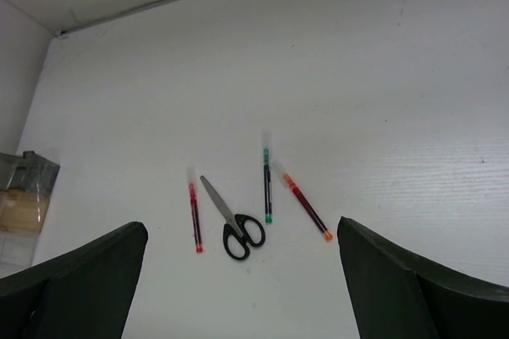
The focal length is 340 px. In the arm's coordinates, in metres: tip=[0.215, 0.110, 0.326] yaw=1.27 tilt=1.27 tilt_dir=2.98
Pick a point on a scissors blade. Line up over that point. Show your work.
Scissors blade: pixel (220, 203)
Going straight down, the gripper lands at: (349, 280)
Offset right in the image ~ -0.180 m
Offset up in the image ~ 0.120 m
Image right, in the arm's axes = (cos(yaw), sin(yaw)) = (cos(1.27), sin(1.27)) = (0.296, 0.955)
Image up, in the arm's axes = (-sin(yaw), cos(yaw)) = (-0.955, 0.296)
Move = offset right * image right + offset up * image up = -0.180 * (0.296, 0.955) + 0.120 * (-0.955, 0.296) = (-0.168, -0.136) m
New position = tip + move = (0.215, 0.110) + (-0.168, -0.136) = (0.047, -0.026) m
Length of the move = sqrt((-0.168)**2 + (-0.136)**2) = 0.216 m
Lined up before the move (within 0.02 m)? 0.216 >= 0.02, so no
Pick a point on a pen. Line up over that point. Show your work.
Pen: pixel (286, 179)
Going straight down, the gripper lands at: (349, 280)
Offset right in the image ~ -0.072 m
Offset up in the image ~ 0.141 m
Image right, in the arm's axes = (cos(yaw), sin(yaw)) = (cos(1.27), sin(1.27)) = (0.296, 0.955)
Image up, in the arm's axes = (-sin(yaw), cos(yaw)) = (-0.955, 0.296)
Move = offset right * image right + offset up * image up = -0.072 * (0.296, 0.955) + 0.141 * (-0.955, 0.296) = (-0.156, -0.027) m
New position = tip + move = (0.215, 0.110) + (-0.156, -0.027) = (0.059, 0.083) m
Length of the move = sqrt((-0.156)**2 + (-0.027)**2) = 0.158 m
Lined up before the move (within 0.02 m)? 0.158 >= 0.02, so no
